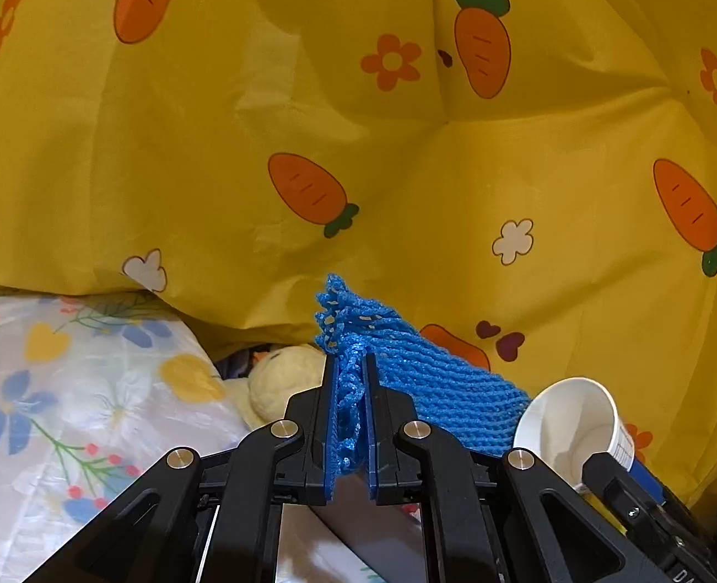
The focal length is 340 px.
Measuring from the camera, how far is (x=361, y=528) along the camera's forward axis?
0.696ft

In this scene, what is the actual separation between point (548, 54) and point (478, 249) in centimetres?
29.7

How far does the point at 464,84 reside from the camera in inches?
15.95

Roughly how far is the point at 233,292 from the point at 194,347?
0.373ft

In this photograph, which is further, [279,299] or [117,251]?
[279,299]

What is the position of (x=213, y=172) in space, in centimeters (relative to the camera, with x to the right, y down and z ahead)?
(-17.9, -14.7, 37.0)

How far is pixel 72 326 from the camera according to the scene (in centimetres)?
27.9

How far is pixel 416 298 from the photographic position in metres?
0.54

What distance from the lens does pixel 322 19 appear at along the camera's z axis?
1.050 ft

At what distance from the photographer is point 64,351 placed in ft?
0.83

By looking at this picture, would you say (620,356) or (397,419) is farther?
(620,356)

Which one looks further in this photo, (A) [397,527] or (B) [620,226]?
(B) [620,226]

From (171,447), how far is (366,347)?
0.766 feet

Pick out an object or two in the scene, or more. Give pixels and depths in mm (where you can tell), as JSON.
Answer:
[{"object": "blue knitted foam net sleeve", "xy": [431, 390]}, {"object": "floral bedsheet", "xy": [80, 390], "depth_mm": 232}, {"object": "pale yellow plush toy", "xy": [281, 378], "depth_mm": 404}, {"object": "yellow carrot-print curtain", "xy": [355, 126], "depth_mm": 435}]

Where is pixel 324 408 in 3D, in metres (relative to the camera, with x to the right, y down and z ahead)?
(-0.009, 0.033, 0.091)

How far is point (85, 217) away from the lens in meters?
0.24

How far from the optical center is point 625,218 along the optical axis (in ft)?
1.06

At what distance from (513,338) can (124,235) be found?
1.674 ft
